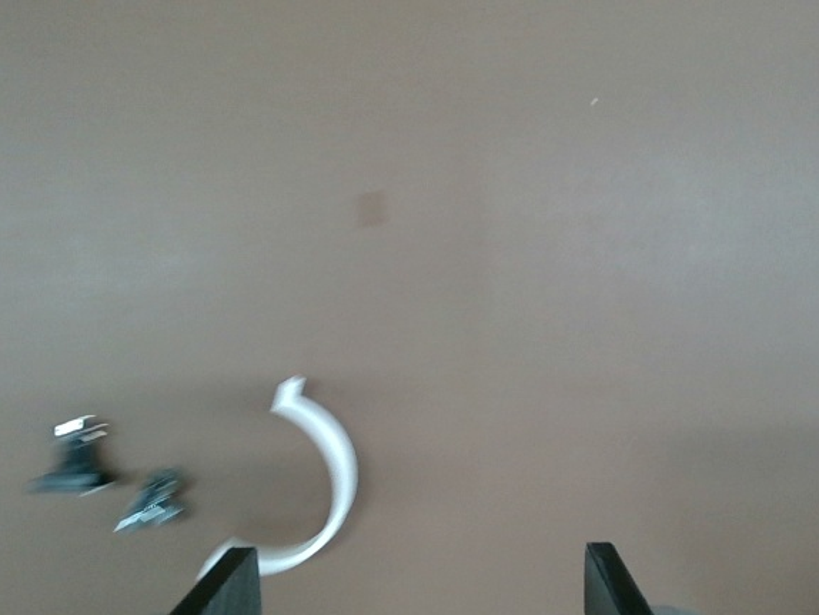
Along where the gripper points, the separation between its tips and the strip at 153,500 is 12.7 in.
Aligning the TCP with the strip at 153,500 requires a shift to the left.
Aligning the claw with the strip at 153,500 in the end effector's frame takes 10.5 in left and 4.0 in down.
